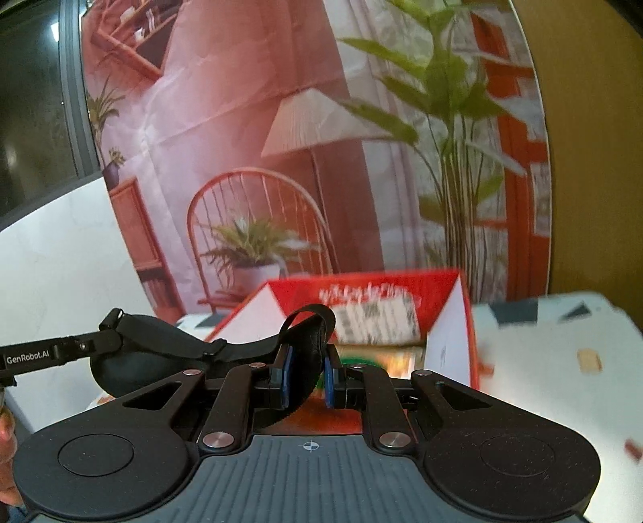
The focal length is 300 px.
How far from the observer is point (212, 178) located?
71.5 cm

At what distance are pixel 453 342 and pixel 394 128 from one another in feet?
1.427

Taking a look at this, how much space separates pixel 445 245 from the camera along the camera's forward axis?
1.961ft

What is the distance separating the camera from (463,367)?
0.235 metres

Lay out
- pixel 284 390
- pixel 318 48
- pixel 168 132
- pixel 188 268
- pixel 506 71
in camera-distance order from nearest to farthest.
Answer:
1. pixel 284 390
2. pixel 506 71
3. pixel 318 48
4. pixel 168 132
5. pixel 188 268

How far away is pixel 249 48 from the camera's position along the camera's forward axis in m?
0.528

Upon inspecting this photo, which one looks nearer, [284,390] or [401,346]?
[284,390]

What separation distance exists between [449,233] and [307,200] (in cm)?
32.1

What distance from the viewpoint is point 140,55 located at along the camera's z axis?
1.979 feet

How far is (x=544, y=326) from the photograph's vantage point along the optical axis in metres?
0.384

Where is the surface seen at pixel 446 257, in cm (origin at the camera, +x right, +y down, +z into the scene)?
(30.4, -4.7, 60.7)

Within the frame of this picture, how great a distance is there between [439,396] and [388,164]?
1.896 feet

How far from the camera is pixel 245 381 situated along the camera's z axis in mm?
84

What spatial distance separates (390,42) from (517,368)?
0.616m

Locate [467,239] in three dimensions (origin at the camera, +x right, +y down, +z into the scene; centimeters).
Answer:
(34.0, -8.5, 57.1)

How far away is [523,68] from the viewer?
0.360m

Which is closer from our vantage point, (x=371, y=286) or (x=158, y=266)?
(x=371, y=286)
